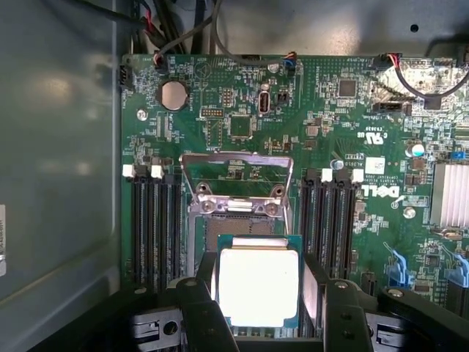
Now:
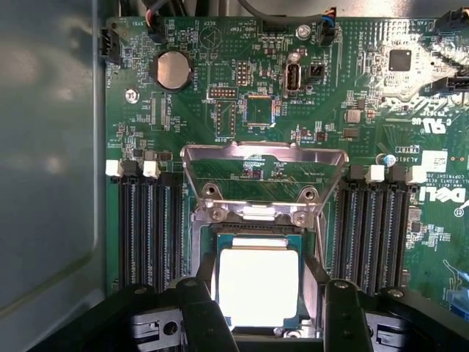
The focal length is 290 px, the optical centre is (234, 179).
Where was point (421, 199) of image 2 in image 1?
[366, 194]
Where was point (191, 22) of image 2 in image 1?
[188, 58]
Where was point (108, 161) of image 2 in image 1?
[124, 165]
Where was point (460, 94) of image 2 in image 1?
[392, 114]
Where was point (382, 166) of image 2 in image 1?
[331, 170]
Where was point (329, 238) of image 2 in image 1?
[295, 226]
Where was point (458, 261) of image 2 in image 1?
[395, 243]
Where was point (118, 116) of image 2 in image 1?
[131, 130]
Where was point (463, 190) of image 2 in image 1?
[397, 187]
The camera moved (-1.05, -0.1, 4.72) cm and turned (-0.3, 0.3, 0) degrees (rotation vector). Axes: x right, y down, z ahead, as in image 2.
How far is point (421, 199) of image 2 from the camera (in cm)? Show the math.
Match in image 1: (366, 194)
Lens distortion: small
With the camera's turn undone = (366, 194) rotated by (0.3, -0.3, 0) degrees = (364, 192)
Shift in x = 364 - 421 = -57 px
Pixels from centre = 364 - 234 = 130 px
Depth = (focal length × move right - pixels from centre × move ahead) / shift = (290 × (-1.05) - 130 × 4.72) / (-57) = (-304.5 - 613.6) / (-57) = -918.1 / (-57) = 16.1 cm
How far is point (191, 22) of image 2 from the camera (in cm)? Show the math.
Match in image 1: (188, 58)
Lens distortion: small
With the camera's turn undone = (188, 58) rotated by (0.3, -0.3, 0) degrees = (186, 56)
Shift in y = 56 - 22 = 34 px
Pixels from centre = 56 - 179 = -123 px
Depth = (focal length × move down - pixels from centre × move ahead) / shift = (290 × (-0.1) - (-123) × 4.72) / 34 = (-29 - (-580.56)) / 34 = 551.56 / 34 = 16.2 cm
